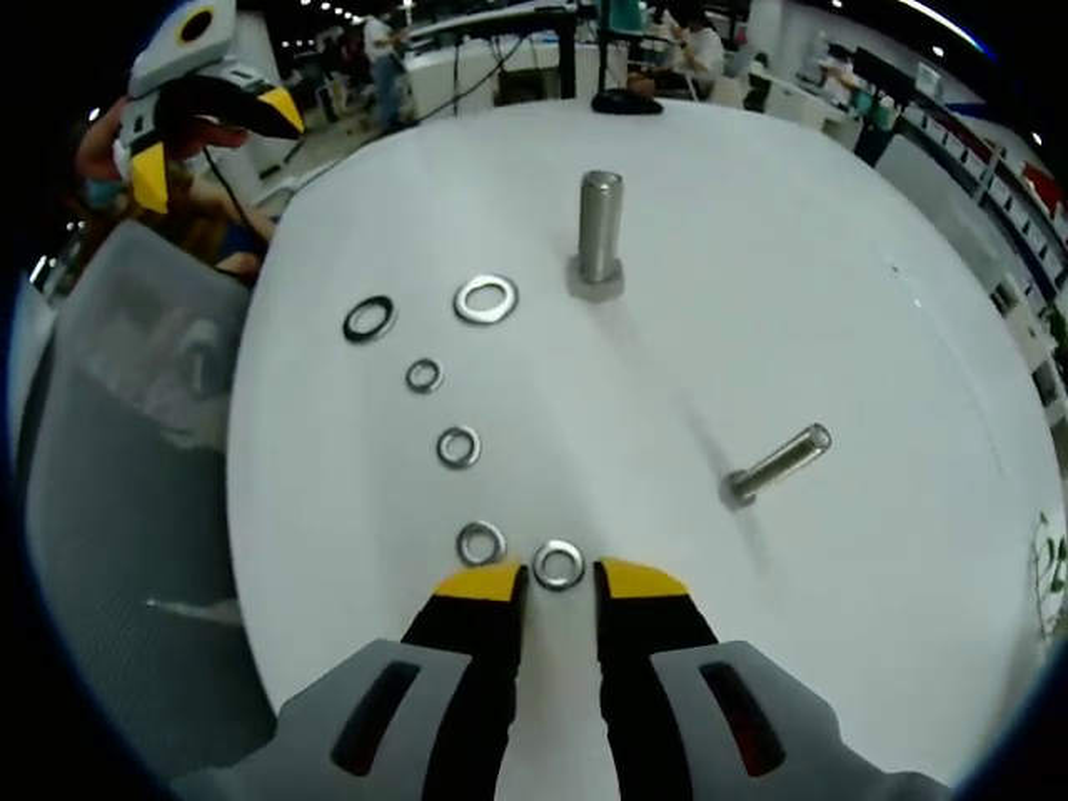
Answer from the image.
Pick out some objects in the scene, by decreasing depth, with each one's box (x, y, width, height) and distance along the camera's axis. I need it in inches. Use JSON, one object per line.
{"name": "metal washer", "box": [454, 275, 63, 50], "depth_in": 7.1}
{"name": "metal washer", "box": [342, 295, 55, 49], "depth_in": 7.0}
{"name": "metal washer", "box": [437, 426, 44, 43], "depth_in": 5.6}
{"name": "metal washer", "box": [456, 521, 51, 46], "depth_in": 5.1}
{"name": "silver metal bolt", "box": [577, 170, 45, 114], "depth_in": 5.0}
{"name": "metal washer", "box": [532, 541, 54, 50], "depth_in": 4.8}
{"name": "silver metal bolt", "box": [728, 424, 105, 78], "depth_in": 3.1}

